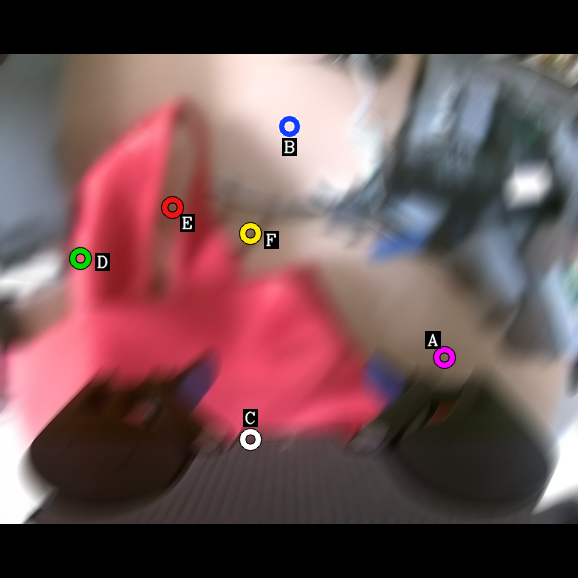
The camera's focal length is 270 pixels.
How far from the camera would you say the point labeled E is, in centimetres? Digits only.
23
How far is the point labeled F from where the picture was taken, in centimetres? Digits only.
39
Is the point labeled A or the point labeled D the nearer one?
point labeled D
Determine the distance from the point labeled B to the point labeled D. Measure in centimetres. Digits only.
34
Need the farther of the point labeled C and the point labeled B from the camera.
point labeled B
